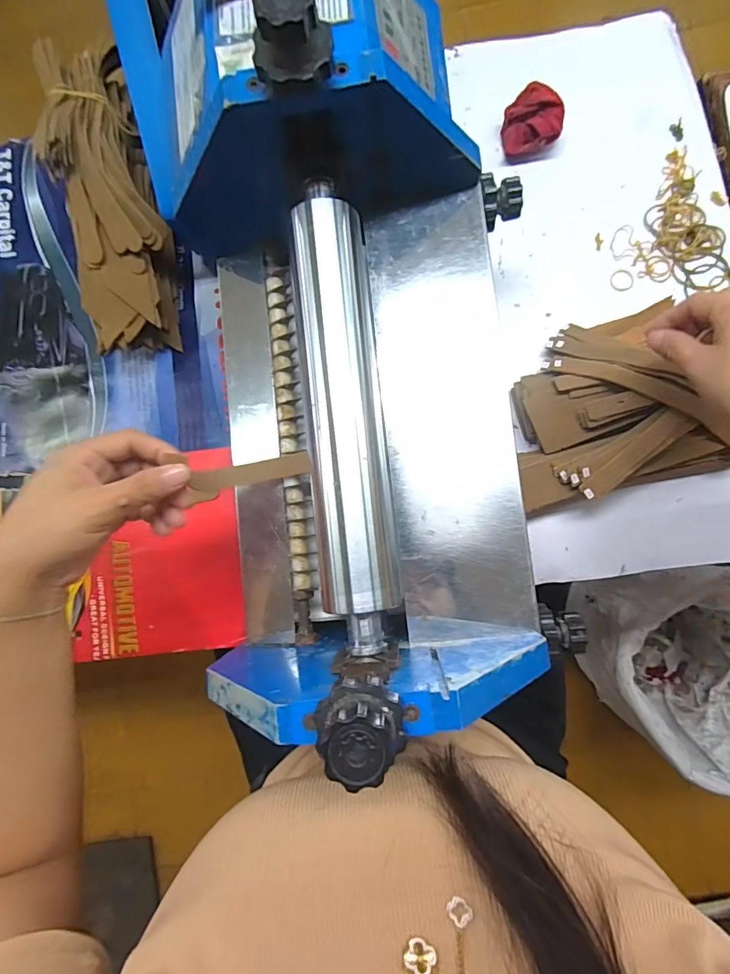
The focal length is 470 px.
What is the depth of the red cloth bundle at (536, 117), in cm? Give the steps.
Edges: (531, 82), (531, 158)
Physical size ~ 7.7 cm
Size in the image = 158 - 82 = 76 px
Depth = focal length * physical size / size in the image = 470 * 7.7 / 76 = 47.6 cm
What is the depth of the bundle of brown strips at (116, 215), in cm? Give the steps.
Edges: (48, 40), (141, 345)
Physical size ~ 30.4 cm
Size in the image = sqrt((141 - 48)**2 + (345 - 40)**2) = 319 px
Depth = focal length * physical size / size in the image = 470 * 30.4 / 319 = 44.8 cm
